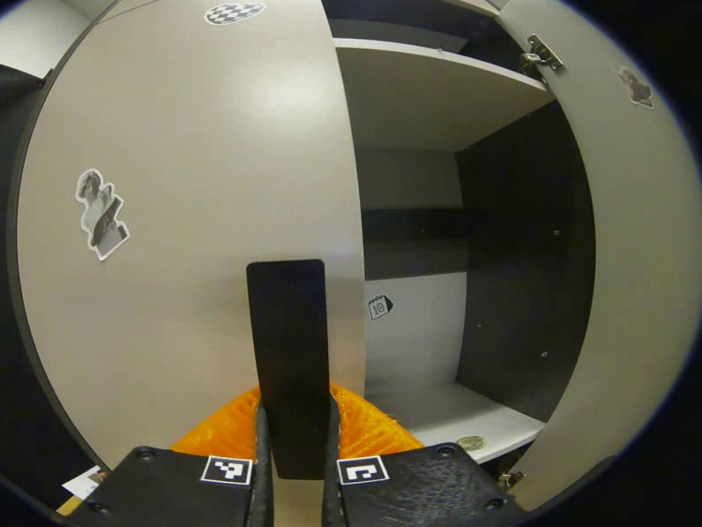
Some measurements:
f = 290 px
Could you tell me how far apart pixel (96, 239) and pixel (255, 230) really are? Give it in centimeters. No need to be exact. -> 9
Can you tell how far pixel (338, 274) is from the camera? Give it in centimeters. No need to be exact. -> 14
Which is closer to where the photo was taken from, pixel (262, 287) or pixel (255, 230)? -> pixel (262, 287)
What's the z-distance of pixel (96, 239) from the camera? Give it in centimeters. No need to be exact. -> 11
Is pixel (217, 432) less than 3 cm out from the lens? -> no
How far apart, point to point, are pixel (70, 343) and pixel (217, 432)? Give it in centimeters. No need to be exact. -> 13
I'd like to know the distance between pixel (62, 250) and pixel (262, 287). Give it in centimeters. No need to be exact. -> 14
Say the depth of pixel (70, 343). Give it in centimeters. No need to be exact. -> 10
